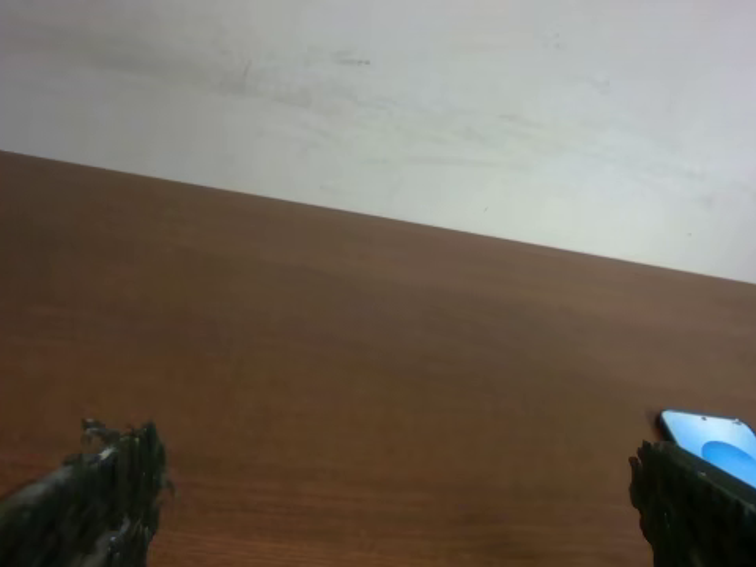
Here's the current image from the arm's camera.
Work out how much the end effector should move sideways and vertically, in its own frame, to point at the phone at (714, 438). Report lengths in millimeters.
right 229, then down 199
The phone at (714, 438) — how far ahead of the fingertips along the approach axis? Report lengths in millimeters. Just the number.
220
